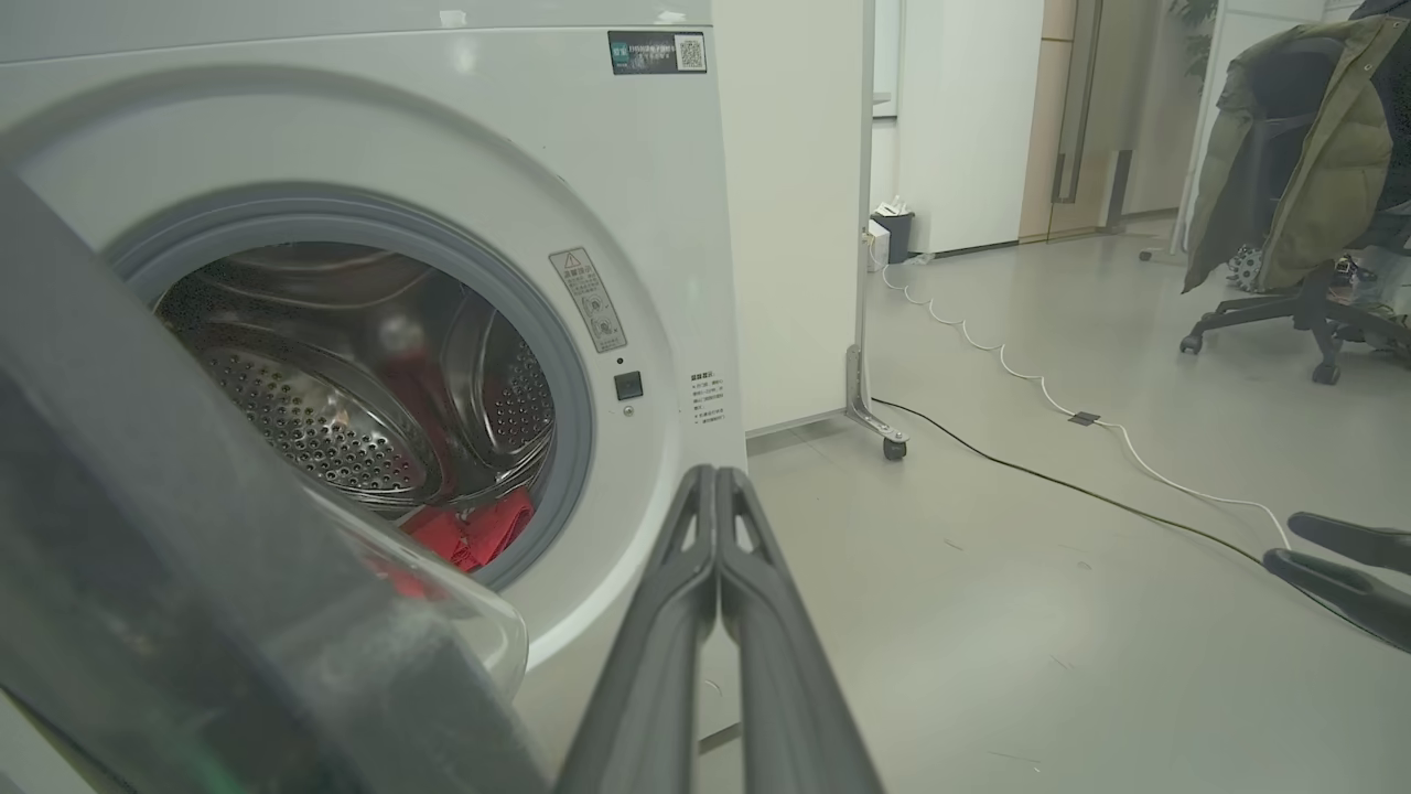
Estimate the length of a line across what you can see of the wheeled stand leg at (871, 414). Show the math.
Actual size ~ 22.2 cm
Endpoints: (846, 369), (896, 460)
Size in pixels = sqrt((896 - 846)**2 + (460 - 369)**2) = 104 px
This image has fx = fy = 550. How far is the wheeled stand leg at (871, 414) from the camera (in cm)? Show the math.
Depth = focal length * actual size / size in pixels = 550 * 22.2 / 104 = 117.4 cm
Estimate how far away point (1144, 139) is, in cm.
270.4
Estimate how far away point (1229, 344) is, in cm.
151.4
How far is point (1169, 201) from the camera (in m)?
2.864
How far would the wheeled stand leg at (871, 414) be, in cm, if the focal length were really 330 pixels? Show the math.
Depth = focal length * actual size / size in pixels = 330 * 22.2 / 104 = 70.4 cm
